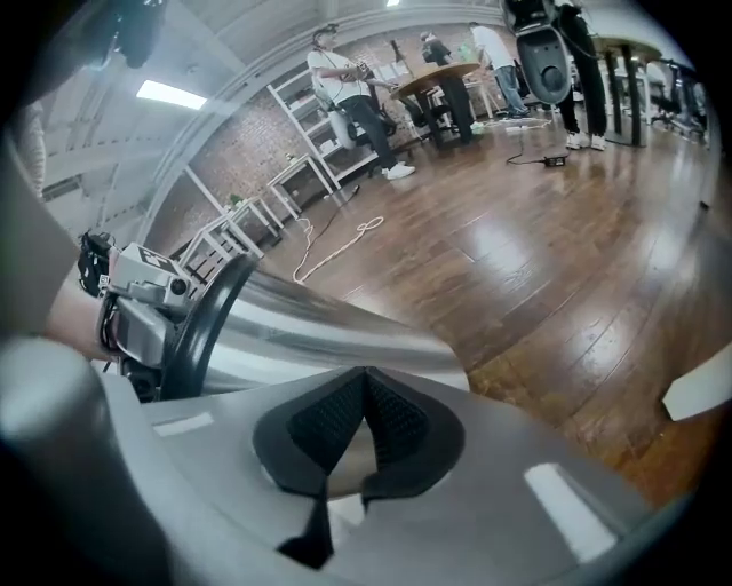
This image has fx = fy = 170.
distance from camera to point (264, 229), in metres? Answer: Depth: 3.02 metres.
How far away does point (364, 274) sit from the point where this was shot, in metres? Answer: It's roughly 0.62 metres from the lens.
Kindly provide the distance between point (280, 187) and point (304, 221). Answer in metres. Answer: Somewhere around 1.37 metres.
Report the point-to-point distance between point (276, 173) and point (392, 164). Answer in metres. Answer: Approximately 2.40 metres.
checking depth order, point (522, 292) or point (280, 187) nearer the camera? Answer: The closer one is point (522, 292).
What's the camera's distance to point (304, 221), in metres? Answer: Approximately 2.03 metres.
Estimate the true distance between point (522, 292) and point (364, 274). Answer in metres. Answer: Around 0.47 metres.
